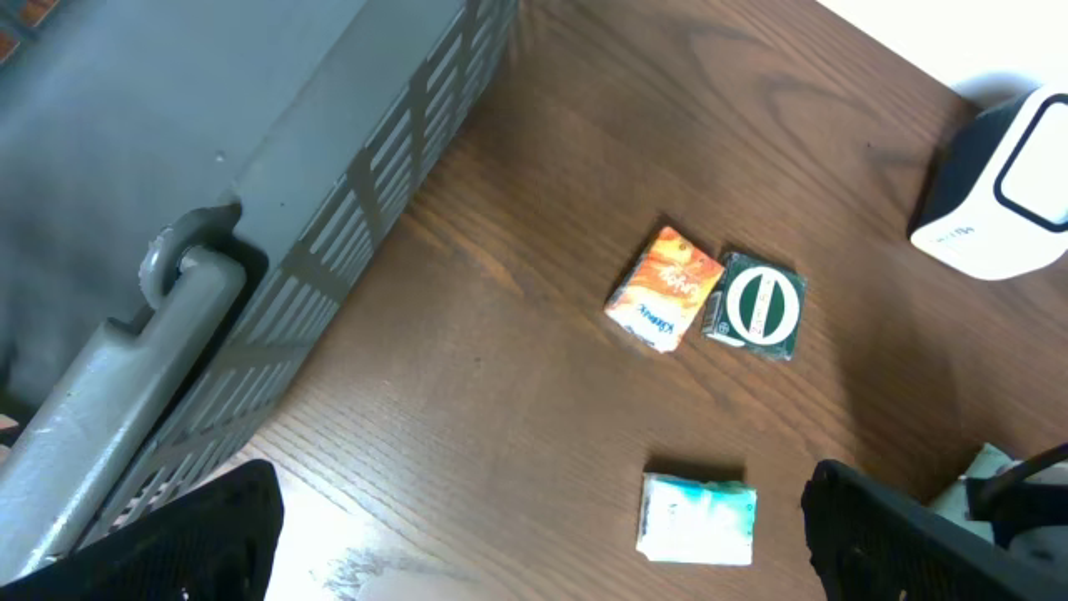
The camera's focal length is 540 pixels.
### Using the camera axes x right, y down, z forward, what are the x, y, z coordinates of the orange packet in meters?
[0.081, -0.002, 0.369]

